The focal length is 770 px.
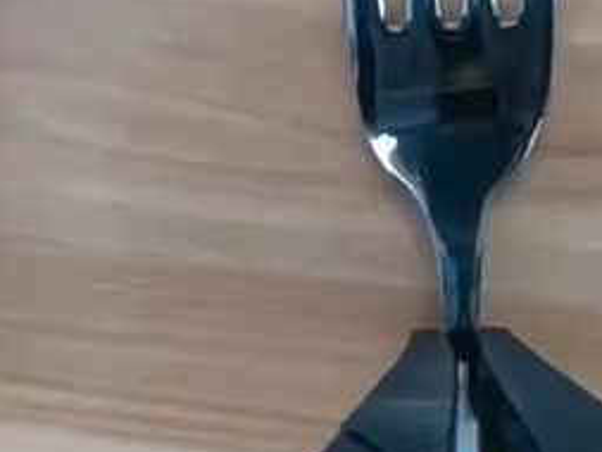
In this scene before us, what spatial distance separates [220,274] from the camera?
115mm

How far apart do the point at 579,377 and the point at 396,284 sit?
0.031m

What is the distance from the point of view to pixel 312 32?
10.1 cm

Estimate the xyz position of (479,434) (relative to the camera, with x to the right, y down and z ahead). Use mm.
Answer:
(21, 24, 89)

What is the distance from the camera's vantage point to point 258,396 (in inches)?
4.76

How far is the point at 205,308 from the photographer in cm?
11.7

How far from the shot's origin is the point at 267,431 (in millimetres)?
123

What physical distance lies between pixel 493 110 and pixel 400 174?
15 mm

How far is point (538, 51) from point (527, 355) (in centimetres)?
3.9

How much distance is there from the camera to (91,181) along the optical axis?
4.48 inches

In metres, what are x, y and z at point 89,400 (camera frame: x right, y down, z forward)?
(-0.033, 0.028, 0.126)

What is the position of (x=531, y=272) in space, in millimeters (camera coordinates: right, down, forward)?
(33, 7, 106)

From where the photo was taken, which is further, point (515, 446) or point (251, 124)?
point (251, 124)

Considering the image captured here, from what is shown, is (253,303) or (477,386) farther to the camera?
(253,303)

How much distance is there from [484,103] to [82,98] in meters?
0.055

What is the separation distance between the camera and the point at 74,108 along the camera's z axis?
11.1cm

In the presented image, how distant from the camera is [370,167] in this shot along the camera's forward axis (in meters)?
0.106

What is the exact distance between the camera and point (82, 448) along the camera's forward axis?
0.130 m

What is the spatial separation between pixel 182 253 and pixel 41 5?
0.038 metres

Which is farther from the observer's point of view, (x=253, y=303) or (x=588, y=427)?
(x=253, y=303)
